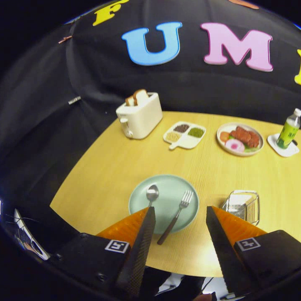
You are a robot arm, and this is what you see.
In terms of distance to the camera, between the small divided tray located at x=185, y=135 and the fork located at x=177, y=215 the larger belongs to the small divided tray.
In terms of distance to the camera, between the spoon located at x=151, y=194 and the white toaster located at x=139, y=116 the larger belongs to the white toaster.
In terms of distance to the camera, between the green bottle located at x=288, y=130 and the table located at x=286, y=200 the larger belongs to the green bottle.
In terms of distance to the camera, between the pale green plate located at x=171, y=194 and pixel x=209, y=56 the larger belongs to pixel x=209, y=56.
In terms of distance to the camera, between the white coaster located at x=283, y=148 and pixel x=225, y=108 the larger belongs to pixel x=225, y=108.
